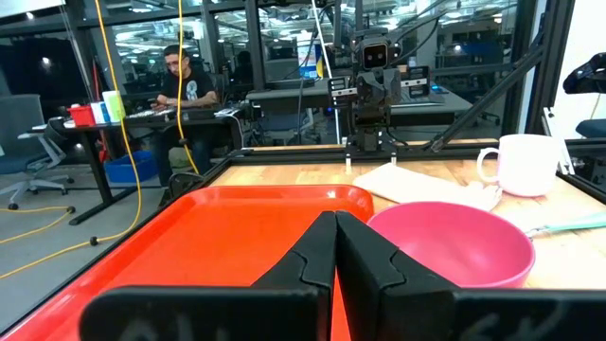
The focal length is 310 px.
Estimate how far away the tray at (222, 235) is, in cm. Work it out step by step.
Real size ~ 44.3 cm
Opposite edges: (65, 288), (366, 192)
Size in the image = sqrt((366 - 65)**2 + (288 - 192)**2) = 316 px
Distance from the camera = focal length * real size / size in the image = 310 * 44.3 / 316 = 43.5 cm
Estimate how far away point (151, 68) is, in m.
3.545
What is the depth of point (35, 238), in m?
2.187
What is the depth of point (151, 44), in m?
3.475
